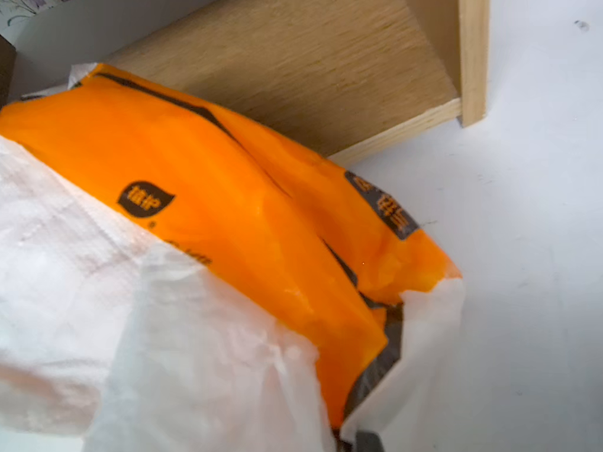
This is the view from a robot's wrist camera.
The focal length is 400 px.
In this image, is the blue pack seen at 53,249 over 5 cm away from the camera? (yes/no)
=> Can't see any blue pack.
Is the bright orange pack seen at 202,193 farther from the camera than the spot at pixel 246,6, or is it the other way around?
=> spot at pixel 246,6
